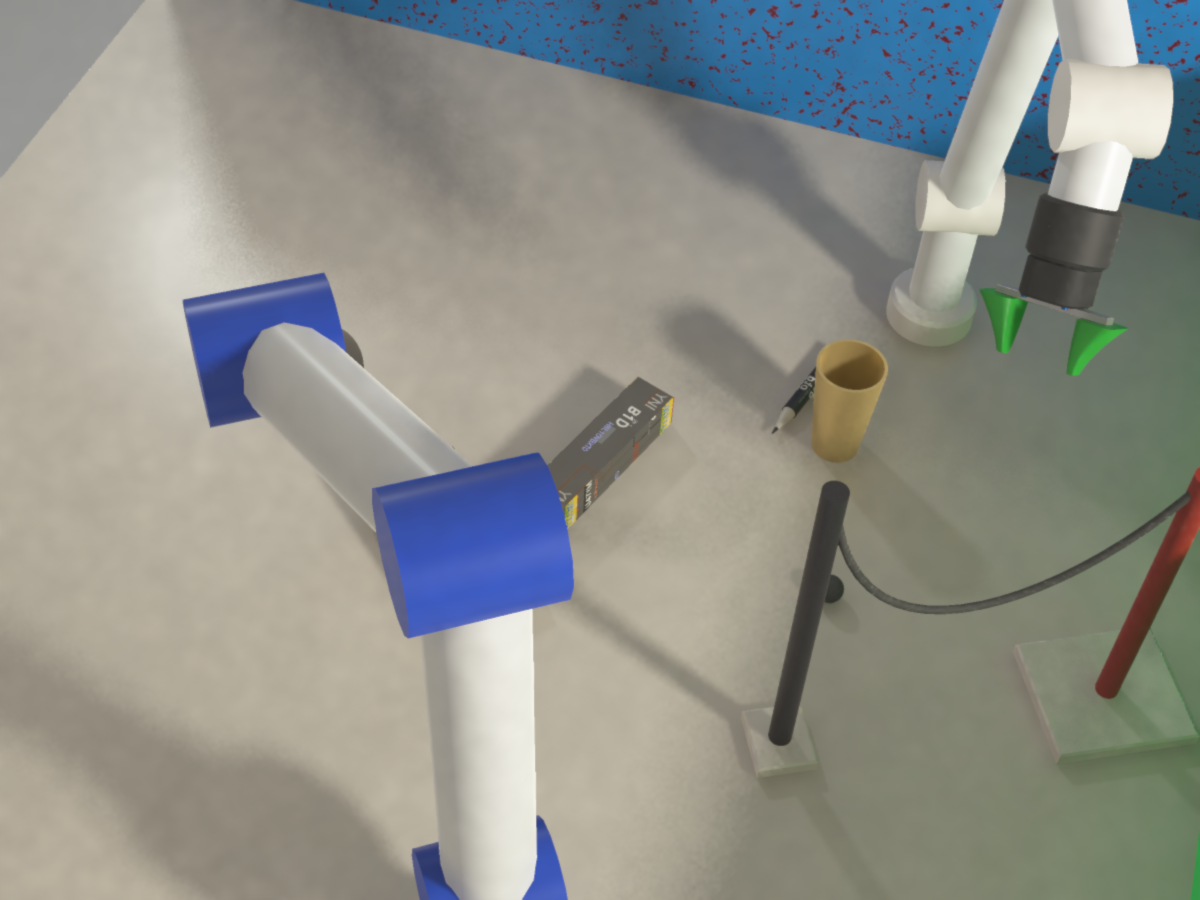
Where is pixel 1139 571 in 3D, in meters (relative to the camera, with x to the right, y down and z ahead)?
(0.500, 0.113, 1.678)

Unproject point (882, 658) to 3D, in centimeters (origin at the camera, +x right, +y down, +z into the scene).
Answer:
(25.0, 18.5, 160.6)

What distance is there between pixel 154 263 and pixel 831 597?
78.7cm

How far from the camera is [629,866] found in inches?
57.82

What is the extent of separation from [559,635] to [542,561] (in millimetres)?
621

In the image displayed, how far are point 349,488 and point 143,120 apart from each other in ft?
3.569

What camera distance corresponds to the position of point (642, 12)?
6.613 ft

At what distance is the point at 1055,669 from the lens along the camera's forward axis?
1.588 metres

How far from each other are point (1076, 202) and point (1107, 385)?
53.7cm

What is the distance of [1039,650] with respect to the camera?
1.600 m

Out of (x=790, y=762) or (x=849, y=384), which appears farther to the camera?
(x=849, y=384)

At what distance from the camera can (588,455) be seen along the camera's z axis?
168.9 centimetres

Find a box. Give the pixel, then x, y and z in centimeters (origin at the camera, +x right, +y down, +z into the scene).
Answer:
[609, 446], at (0.9, -0.3, 169.7)

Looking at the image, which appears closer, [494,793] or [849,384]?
[494,793]

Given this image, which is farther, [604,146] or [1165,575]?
[604,146]

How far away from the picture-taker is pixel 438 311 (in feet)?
6.076

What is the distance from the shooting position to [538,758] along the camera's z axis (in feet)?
5.014

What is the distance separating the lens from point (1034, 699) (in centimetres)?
157.5
